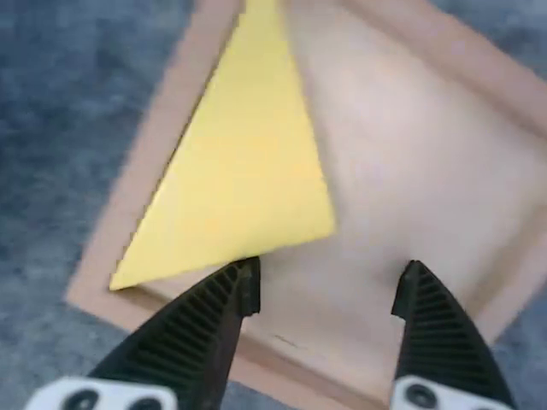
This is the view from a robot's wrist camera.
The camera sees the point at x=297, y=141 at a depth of 4 inches.
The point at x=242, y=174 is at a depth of 5 inches.
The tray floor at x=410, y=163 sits 5 inches from the camera.
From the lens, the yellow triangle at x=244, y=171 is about 5 inches away.
